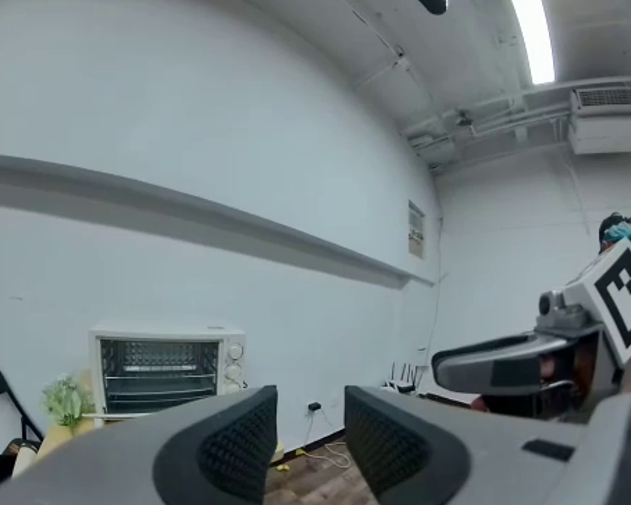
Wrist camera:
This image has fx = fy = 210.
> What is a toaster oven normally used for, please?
It is normally used for toasting, baking or reheating food.
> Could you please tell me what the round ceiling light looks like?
The lit ceiling light is actually a long, straight strip rather than round.
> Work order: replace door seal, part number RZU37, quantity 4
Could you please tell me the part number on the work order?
RZU37
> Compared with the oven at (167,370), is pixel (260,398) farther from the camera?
no
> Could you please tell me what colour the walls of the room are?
White
